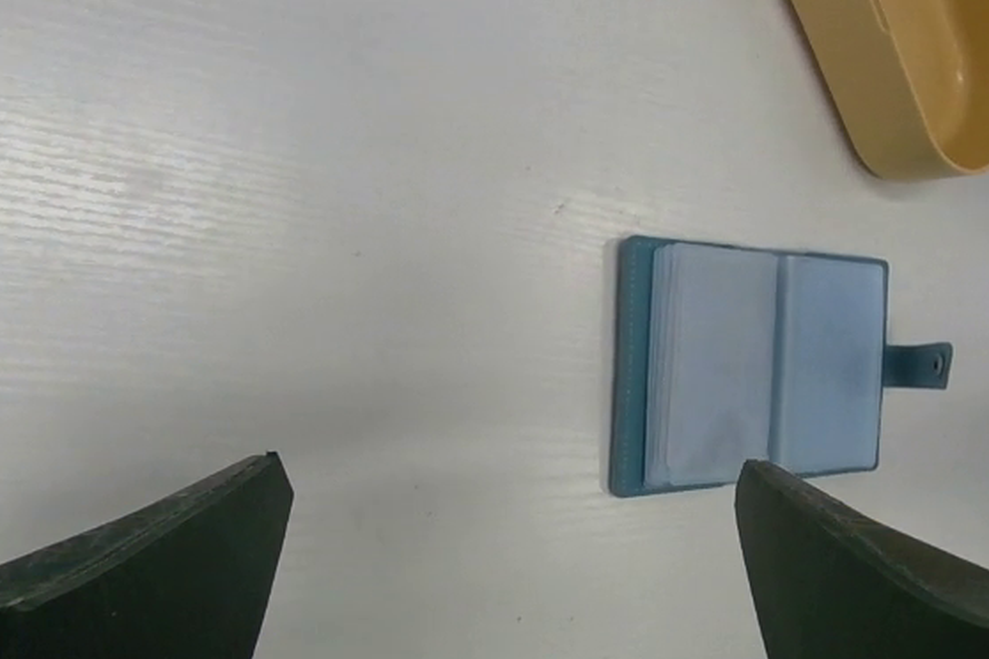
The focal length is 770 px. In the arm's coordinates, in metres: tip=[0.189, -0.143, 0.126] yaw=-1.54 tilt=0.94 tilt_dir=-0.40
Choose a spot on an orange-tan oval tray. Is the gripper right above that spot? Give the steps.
Orange-tan oval tray: at (938, 85)
Spot straight below the gripper: (349, 414)
Offset right in the picture ~ 0.300 m
Offset up in the picture ~ 0.153 m
Picture right, in the arm's axes = (cos(yaw), sin(yaw)) = (cos(-1.54), sin(-1.54)) = (0.031, -1.000)
Picture up, in the arm's axes = (-sin(yaw), cos(yaw)) = (1.000, 0.031)
Move = offset right * picture right + offset up * picture up = 0.300 * (0.031, -1.000) + 0.153 * (1.000, 0.031) = (0.162, -0.295) m
Goal = tip + move = (0.189, -0.143) + (0.162, -0.295) = (0.351, -0.438) m
Length of the move = sqrt(0.162**2 + (-0.295)**2) = 0.337 m
Lined up (within 0.02 m)? 0.337 >= 0.02, so no
